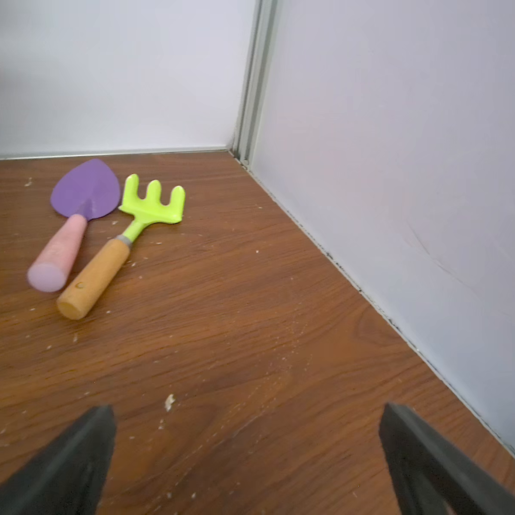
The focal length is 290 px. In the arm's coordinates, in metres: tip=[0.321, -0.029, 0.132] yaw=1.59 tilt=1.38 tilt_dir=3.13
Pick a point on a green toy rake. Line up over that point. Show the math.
Green toy rake: pixel (153, 205)
Spot straight below the gripper: below the picture
Offset right in the picture ≈ -0.094 m
Offset up in the picture ≈ 0.281 m
Picture right, in the arm's axes = (cos(yaw), sin(yaw)) = (cos(1.59), sin(1.59)) = (-0.019, 1.000)
Picture up, in the arm's axes = (-sin(yaw), cos(yaw)) = (-1.000, -0.019)
Move = offset right · picture right + offset up · picture up = -0.094 · (-0.019, 1.000) + 0.281 · (-1.000, -0.019) = (-0.279, -0.099) m
Target = tip + move = (0.321, -0.029) + (-0.279, -0.099) = (0.042, -0.128) m
Length of the move = √((-0.279)² + (-0.099)²) = 0.296 m
Lined up before the move (within 0.02 m)? 0.296 ≥ 0.02, so no
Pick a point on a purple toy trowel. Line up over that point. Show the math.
Purple toy trowel: pixel (84, 197)
Spot straight below the gripper: below the picture
Offset right in the picture ≈ -0.182 m
Offset up in the picture ≈ 0.287 m
Picture right, in the arm's axes = (cos(yaw), sin(yaw)) = (cos(1.59), sin(1.59)) = (-0.019, 1.000)
Picture up, in the arm's axes = (-sin(yaw), cos(yaw)) = (-1.000, -0.019)
Move = offset right · picture right + offset up · picture up = -0.182 · (-0.019, 1.000) + 0.287 · (-1.000, -0.019) = (-0.284, -0.187) m
Target = tip + move = (0.321, -0.029) + (-0.284, -0.187) = (0.037, -0.216) m
Length of the move = √((-0.284)² + (-0.187)²) = 0.340 m
Lined up before the move (within 0.02 m)? 0.340 ≥ 0.02, so no
